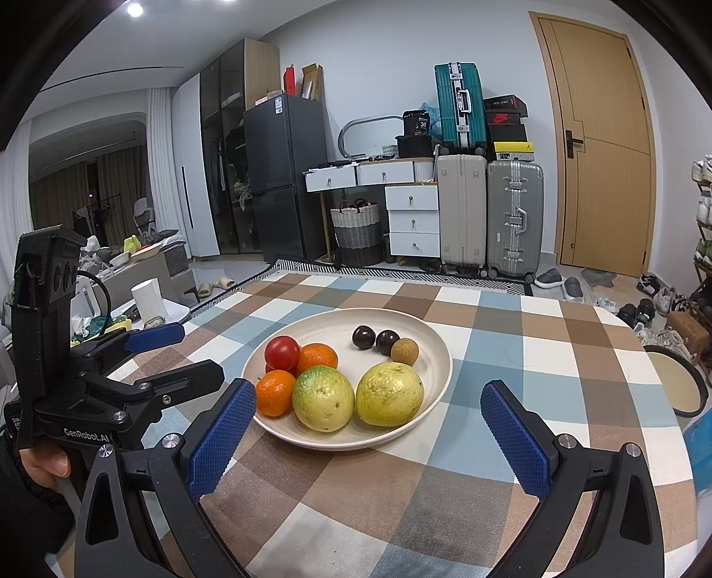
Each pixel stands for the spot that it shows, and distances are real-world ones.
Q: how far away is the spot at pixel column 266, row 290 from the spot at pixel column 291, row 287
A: 5.2 centimetres
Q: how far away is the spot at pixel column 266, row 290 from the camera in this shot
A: 49.9 centimetres
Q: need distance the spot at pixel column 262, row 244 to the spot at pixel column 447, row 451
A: 242.7 centimetres
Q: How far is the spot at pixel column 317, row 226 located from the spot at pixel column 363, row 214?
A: 46.0 centimetres
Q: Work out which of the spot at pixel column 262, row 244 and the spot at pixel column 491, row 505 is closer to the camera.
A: the spot at pixel column 491, row 505
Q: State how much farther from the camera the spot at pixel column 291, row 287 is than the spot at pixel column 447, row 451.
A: 32.3 centimetres
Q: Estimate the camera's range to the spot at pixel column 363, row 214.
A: 186.3 centimetres
